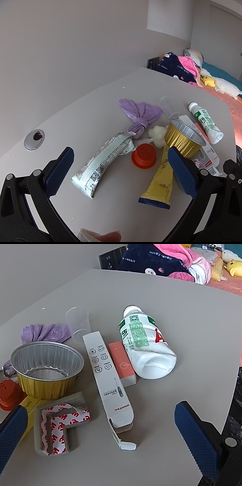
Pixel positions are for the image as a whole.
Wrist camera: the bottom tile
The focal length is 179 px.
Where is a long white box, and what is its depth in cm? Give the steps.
Location: (107, 380)
Edge pixels: (99, 395), (124, 387)
Apparent size = sqrt((124 - 99)**2 + (395 - 387)**2) = 26 px
Real size ~ 2.7 cm
Distance = focal length * real size / apparent size = 179 * 2.7 / 26 = 18.6 cm
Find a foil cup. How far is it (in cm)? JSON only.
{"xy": [48, 368], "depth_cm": 23.2}
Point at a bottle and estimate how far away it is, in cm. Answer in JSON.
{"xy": [144, 342], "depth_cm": 21.3}
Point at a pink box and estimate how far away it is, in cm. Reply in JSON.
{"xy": [122, 363], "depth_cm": 22.3}
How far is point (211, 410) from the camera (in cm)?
17.0
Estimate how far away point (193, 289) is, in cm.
36.6
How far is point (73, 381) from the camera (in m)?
0.190
